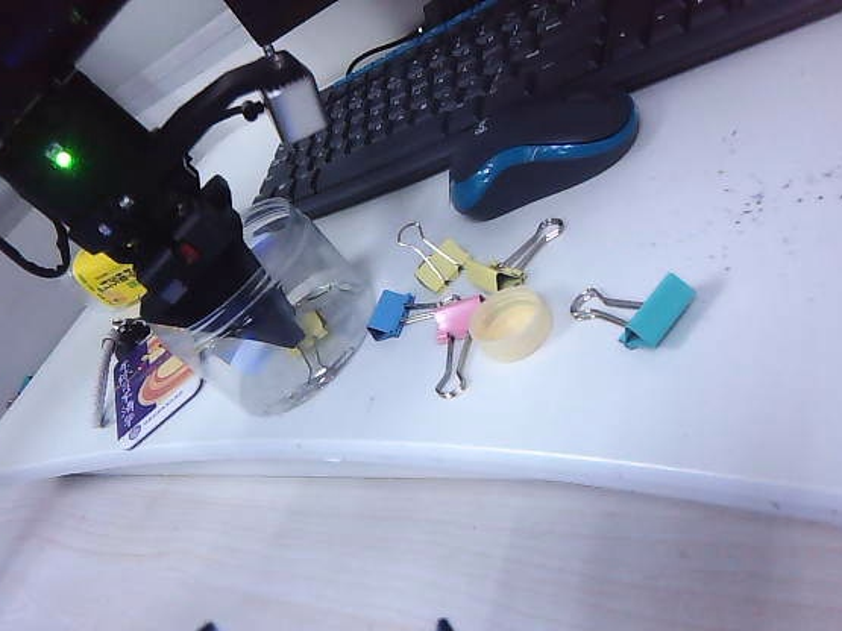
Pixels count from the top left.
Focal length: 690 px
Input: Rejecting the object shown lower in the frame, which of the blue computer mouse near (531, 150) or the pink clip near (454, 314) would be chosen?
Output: the blue computer mouse
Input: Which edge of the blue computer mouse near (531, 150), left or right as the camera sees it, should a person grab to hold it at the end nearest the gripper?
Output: left
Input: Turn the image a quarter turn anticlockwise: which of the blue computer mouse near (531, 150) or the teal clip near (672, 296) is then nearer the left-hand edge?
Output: the blue computer mouse
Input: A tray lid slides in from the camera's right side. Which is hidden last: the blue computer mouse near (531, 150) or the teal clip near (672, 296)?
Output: the blue computer mouse
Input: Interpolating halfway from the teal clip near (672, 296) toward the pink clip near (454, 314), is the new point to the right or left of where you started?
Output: left
